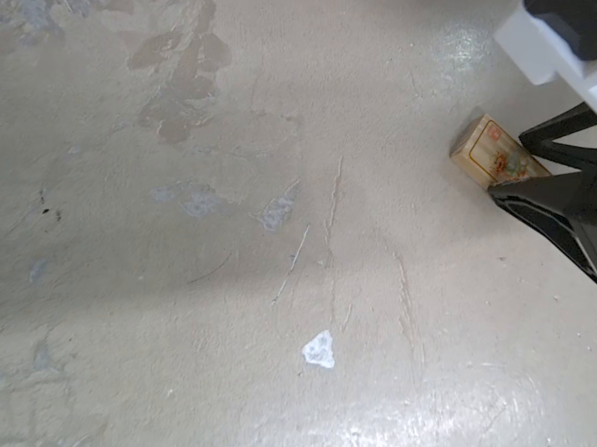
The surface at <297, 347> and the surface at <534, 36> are seventeen centimetres apart.
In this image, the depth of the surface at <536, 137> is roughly twenty-two centimetres.
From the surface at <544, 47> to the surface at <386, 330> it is fifteen centimetres.
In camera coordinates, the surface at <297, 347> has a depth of twenty-three centimetres.
